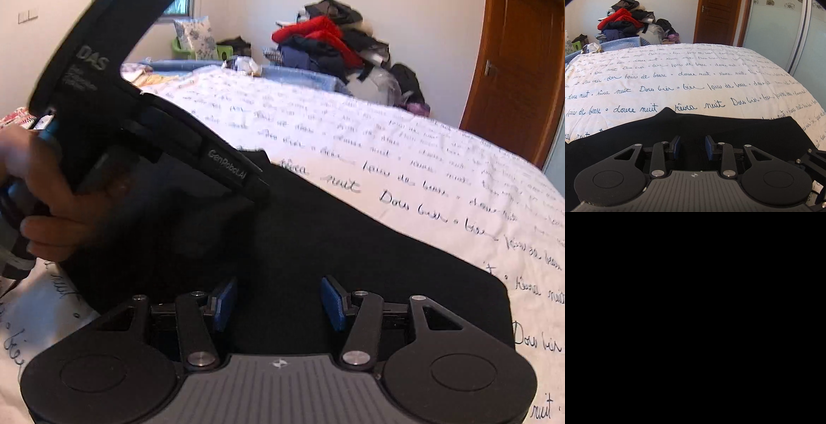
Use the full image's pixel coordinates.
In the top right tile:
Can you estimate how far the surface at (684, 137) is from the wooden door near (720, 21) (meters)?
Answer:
About 2.622 metres
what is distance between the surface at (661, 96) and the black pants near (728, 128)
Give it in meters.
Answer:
About 0.155 metres
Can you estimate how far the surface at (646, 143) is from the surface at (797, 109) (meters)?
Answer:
About 0.406 metres
